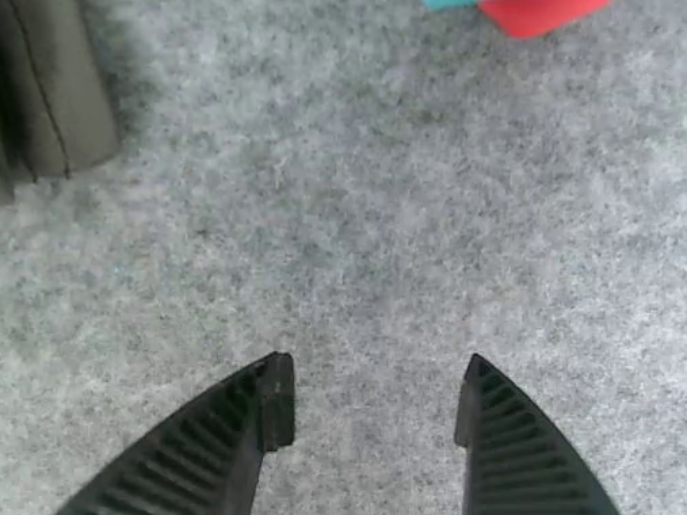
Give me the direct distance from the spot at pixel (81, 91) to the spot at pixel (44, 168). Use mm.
18 mm

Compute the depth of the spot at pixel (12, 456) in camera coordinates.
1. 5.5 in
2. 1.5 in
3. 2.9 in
1

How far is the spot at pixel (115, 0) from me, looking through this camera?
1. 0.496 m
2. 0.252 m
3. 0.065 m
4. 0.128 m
4

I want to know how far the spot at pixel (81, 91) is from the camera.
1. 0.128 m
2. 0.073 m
1

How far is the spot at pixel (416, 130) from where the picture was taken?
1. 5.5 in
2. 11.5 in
1

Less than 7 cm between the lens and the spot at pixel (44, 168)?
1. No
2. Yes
1

